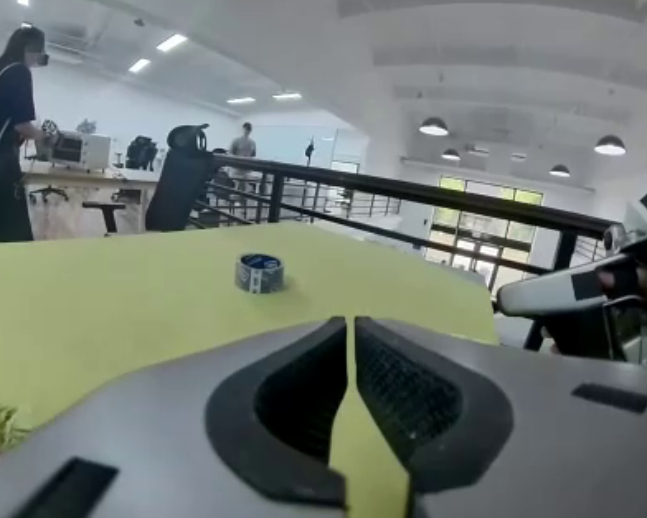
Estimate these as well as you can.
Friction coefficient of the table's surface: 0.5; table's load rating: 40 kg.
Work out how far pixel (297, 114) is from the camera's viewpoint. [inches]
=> 199 inches
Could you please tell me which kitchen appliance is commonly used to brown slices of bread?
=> A toaster
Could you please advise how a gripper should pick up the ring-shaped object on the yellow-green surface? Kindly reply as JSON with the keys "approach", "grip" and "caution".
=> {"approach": "move in slowly with the jaws open on either side of the ring", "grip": "close gently on the outer sides", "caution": "avoid squeezing hard enough to bend the ring or pushing it so that it rolls away"}
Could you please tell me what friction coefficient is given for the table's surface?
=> The friction coefficient given for the table's surface is 0.5.
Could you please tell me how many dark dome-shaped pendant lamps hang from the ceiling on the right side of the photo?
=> There are four dark dome-shaped pendant lamps hanging on the right.
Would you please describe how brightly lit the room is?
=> Brightly lit
